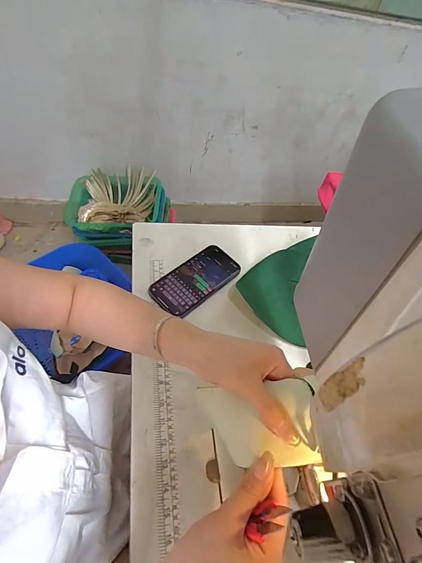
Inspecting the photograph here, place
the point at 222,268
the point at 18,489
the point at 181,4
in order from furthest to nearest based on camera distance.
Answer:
the point at 181,4 > the point at 222,268 > the point at 18,489

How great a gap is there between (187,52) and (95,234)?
73.7 centimetres

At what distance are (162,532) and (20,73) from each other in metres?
1.584

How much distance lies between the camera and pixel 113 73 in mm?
1241

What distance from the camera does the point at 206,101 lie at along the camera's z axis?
127.9 cm

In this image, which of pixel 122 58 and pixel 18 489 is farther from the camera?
pixel 122 58

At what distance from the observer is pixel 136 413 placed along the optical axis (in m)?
0.451

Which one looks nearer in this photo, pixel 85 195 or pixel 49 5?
pixel 49 5

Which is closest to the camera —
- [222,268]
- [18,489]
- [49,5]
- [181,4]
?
[18,489]

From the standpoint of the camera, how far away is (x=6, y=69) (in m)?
1.278

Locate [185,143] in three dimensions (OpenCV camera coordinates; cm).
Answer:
(-11.3, -60.0, 143.2)

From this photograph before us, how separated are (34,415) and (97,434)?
304 millimetres

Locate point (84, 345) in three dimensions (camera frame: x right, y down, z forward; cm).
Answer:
(-43.3, 21.7, 112.2)

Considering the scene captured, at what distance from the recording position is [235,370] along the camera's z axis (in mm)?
307

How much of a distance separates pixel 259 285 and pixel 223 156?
1.101 meters

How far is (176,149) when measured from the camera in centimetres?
145.0

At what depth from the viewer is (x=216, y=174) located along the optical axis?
5.237ft

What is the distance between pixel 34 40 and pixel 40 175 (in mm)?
524

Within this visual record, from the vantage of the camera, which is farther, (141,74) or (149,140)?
(149,140)

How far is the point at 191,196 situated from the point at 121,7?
2.579ft

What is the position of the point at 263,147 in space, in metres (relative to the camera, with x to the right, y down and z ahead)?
(0.243, -0.621, 1.518)

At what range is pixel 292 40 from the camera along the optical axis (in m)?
1.179

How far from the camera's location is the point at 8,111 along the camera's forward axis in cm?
137.2
